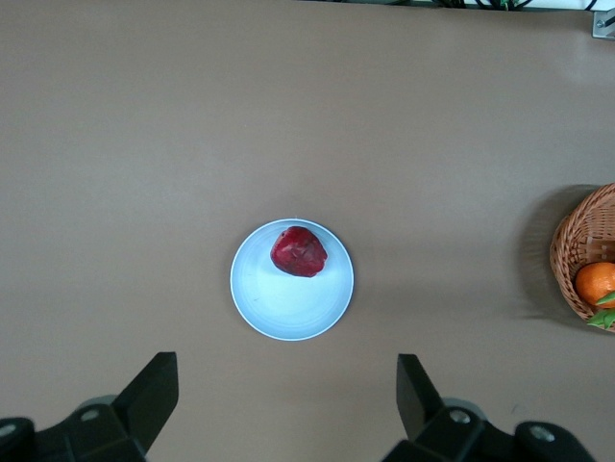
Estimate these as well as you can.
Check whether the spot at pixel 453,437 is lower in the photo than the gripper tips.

yes

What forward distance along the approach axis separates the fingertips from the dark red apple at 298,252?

0.375 m

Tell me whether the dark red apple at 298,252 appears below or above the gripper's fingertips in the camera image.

above

